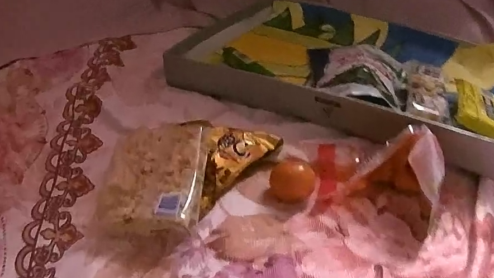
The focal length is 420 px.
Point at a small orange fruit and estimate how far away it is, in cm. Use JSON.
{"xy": [291, 180], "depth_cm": 30.6}
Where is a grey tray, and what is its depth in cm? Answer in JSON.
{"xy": [245, 92], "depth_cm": 38.4}
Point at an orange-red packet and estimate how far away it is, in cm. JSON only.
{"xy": [396, 173], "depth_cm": 30.7}
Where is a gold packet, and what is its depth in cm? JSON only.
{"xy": [239, 151], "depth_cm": 32.9}
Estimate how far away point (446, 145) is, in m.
0.325
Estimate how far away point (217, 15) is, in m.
0.569
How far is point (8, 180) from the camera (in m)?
0.299
